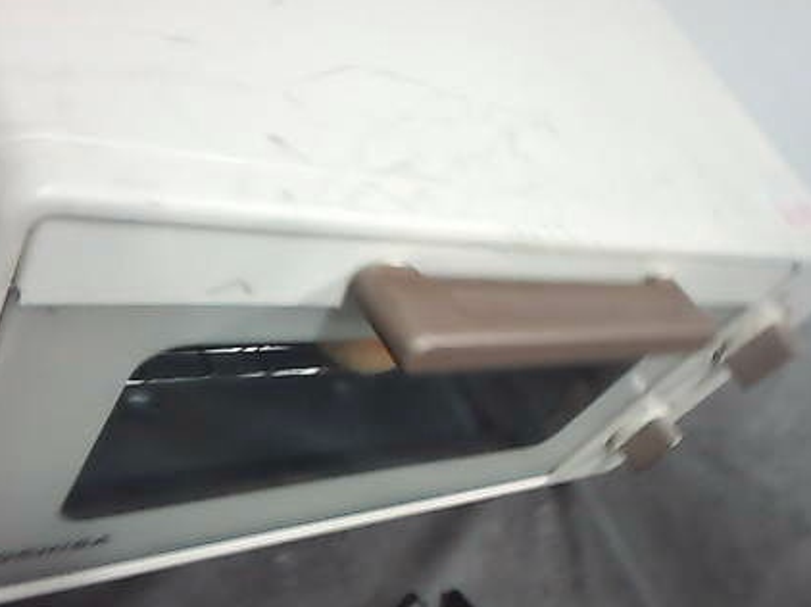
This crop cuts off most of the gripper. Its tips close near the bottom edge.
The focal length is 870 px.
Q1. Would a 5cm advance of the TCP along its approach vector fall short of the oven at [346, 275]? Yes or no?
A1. yes

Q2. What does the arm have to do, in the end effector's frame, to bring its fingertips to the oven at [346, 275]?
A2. left: 2.1cm, up: 2.9cm, forward: 9.0cm

